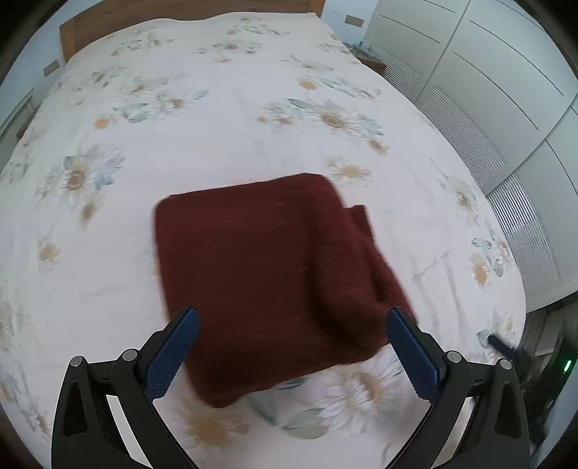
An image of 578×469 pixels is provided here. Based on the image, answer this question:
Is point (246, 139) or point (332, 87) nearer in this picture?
point (246, 139)

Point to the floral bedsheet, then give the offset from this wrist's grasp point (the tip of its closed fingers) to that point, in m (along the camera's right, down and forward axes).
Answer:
(216,108), offset (-0.150, -0.311, 0.247)

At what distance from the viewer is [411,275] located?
0.289m

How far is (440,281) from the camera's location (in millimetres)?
294

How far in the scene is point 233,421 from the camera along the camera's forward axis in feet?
0.584

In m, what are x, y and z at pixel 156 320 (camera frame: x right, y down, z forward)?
(-0.150, 0.088, 0.207)

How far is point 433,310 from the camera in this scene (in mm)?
271

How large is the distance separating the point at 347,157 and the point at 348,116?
0.157 metres

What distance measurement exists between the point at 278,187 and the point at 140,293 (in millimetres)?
205

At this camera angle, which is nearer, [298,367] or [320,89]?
[298,367]

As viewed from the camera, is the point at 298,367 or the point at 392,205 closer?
the point at 298,367

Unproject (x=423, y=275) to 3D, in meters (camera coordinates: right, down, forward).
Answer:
(0.203, 0.051, 0.292)

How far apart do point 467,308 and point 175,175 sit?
1.725ft

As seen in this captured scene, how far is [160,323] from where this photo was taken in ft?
0.677

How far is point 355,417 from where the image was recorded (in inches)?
7.81

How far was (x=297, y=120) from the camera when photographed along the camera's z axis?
39.1 cm

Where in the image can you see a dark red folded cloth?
(267, 274)

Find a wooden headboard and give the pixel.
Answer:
[188, 14]

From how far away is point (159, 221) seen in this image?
8.15 inches

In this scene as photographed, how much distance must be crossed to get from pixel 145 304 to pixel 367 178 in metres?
0.377
